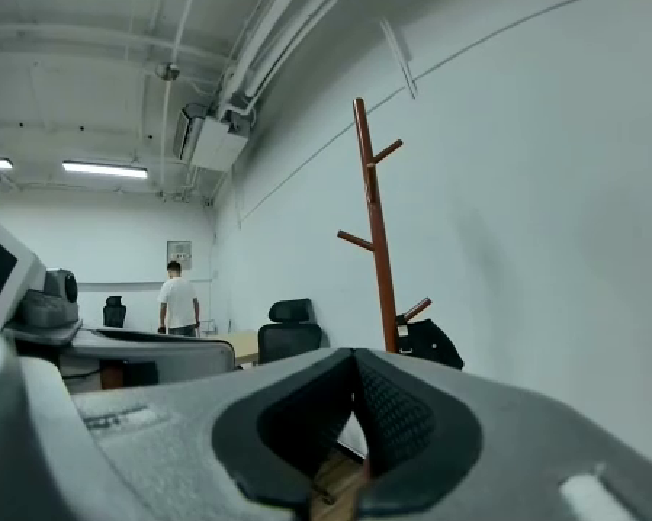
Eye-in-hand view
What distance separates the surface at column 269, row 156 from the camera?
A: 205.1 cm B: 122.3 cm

A: 205.1 cm

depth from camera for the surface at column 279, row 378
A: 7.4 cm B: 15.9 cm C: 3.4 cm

A: 7.4 cm

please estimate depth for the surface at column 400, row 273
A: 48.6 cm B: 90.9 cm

B: 90.9 cm

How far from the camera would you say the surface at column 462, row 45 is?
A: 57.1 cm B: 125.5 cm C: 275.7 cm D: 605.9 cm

A: 57.1 cm

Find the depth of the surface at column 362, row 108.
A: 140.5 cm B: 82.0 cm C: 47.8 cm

C: 47.8 cm

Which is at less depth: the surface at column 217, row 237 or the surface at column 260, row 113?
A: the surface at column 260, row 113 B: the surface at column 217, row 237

A: the surface at column 260, row 113

